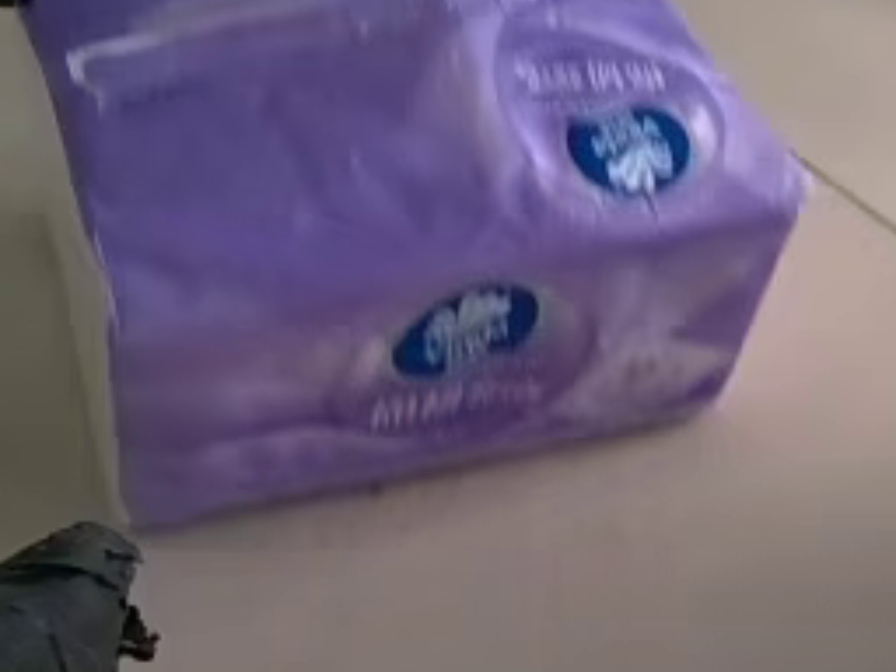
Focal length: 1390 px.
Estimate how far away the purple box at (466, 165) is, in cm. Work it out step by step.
Actual span ~ 12.2 cm
Edges: (69, 245), (752, 108)
Apparent span = sqrt((752 - 69)**2 + (245 - 108)**2) = 697 px
Distance from the camera = focal length * actual span / apparent span = 1390 * 12.2 / 697 = 24.3 cm
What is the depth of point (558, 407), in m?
0.258
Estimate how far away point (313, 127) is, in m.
0.232
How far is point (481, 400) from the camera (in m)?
0.249
